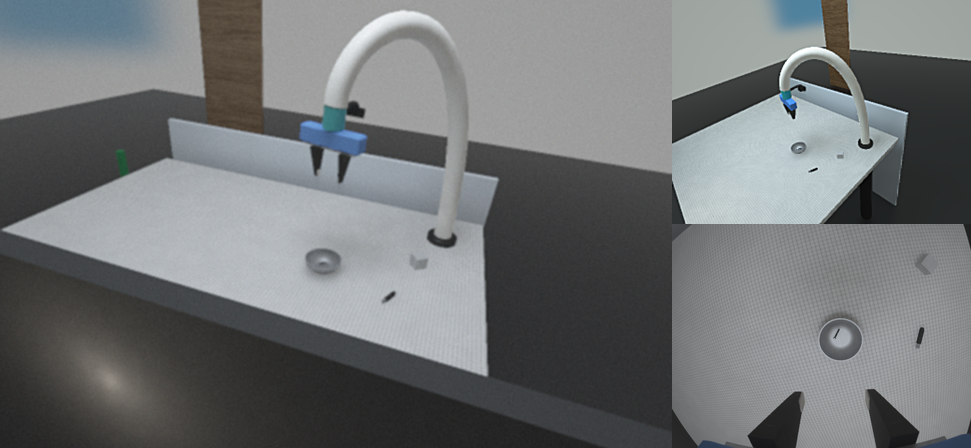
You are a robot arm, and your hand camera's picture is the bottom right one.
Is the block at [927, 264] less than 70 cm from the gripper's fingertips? Yes
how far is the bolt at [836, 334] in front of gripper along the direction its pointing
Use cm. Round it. 24 cm
